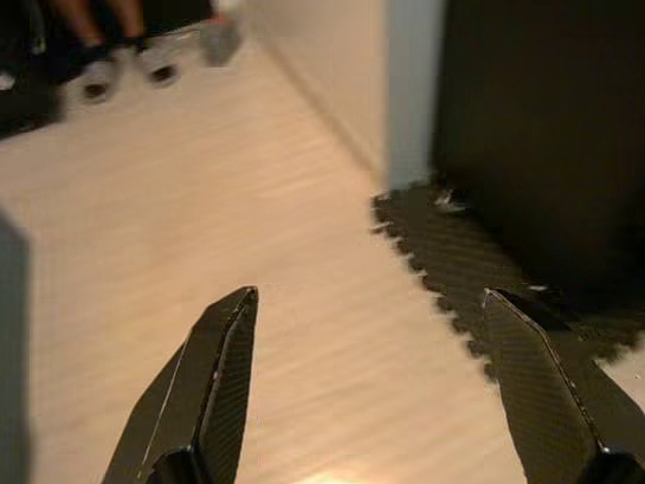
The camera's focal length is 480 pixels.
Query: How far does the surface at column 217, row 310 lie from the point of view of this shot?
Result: From the lens, the surface at column 217, row 310 is about 10.0 centimetres away.
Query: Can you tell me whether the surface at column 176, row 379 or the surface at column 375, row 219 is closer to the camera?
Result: Comparing how far the surface at column 176, row 379 and the surface at column 375, row 219 are from the camera, the nearer is the surface at column 176, row 379.
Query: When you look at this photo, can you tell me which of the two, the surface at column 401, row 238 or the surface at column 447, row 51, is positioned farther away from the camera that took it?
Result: Checking the surface at column 401, row 238 against the surface at column 447, row 51, the farther from the camera turns out to be the surface at column 401, row 238.
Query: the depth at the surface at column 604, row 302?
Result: The photo places the surface at column 604, row 302 at a depth of 87.4 centimetres.
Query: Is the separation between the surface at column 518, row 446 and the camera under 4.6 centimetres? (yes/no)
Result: no
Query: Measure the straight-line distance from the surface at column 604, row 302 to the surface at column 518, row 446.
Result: The actual distance between the surface at column 604, row 302 and the surface at column 518, row 446 is close to 91.5 centimetres.
